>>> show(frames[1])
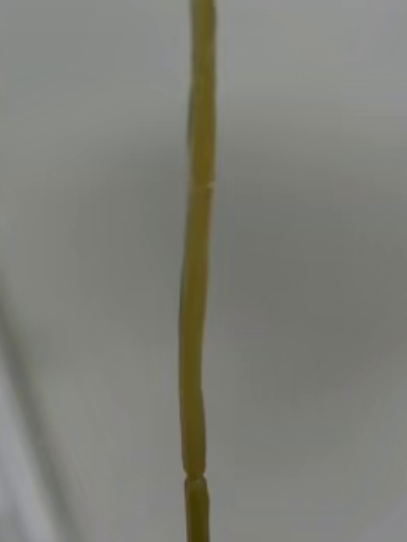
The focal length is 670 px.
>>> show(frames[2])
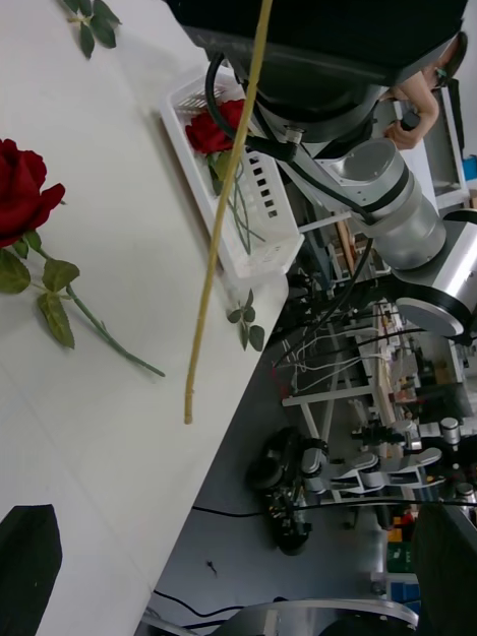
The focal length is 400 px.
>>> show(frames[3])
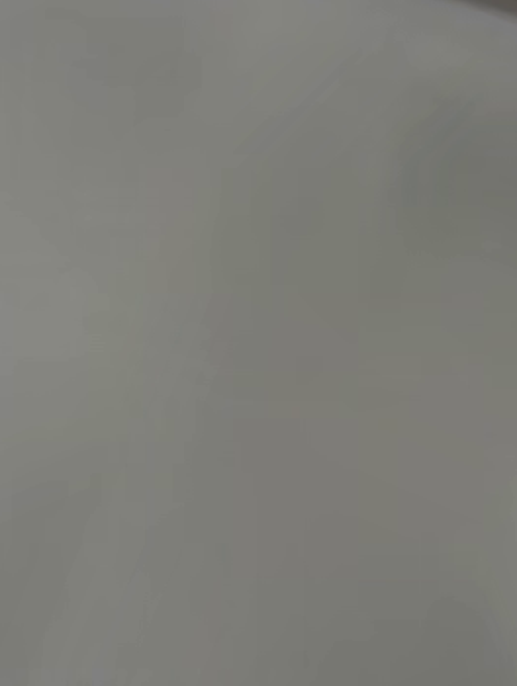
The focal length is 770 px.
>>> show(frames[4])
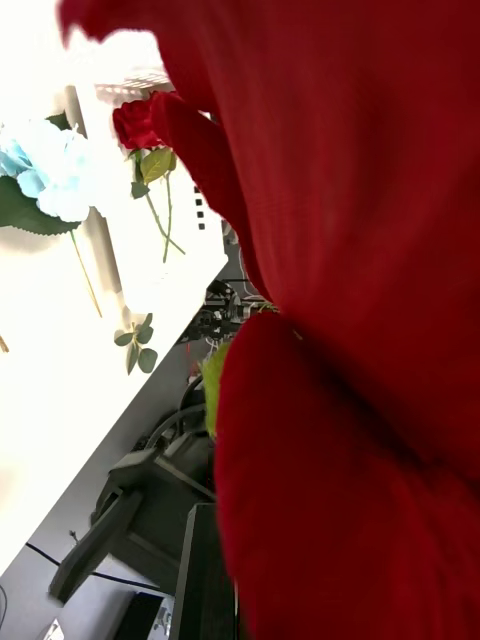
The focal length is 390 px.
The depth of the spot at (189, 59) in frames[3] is 23.0 in.
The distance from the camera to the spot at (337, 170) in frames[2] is 14.2 in.
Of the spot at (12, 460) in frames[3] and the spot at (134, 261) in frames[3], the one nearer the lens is the spot at (12, 460) in frames[3].
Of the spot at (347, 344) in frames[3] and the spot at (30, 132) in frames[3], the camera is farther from the spot at (30, 132) in frames[3].
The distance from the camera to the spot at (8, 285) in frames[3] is 17.8 in.
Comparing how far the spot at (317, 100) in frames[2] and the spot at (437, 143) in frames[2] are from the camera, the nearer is the spot at (317, 100) in frames[2].
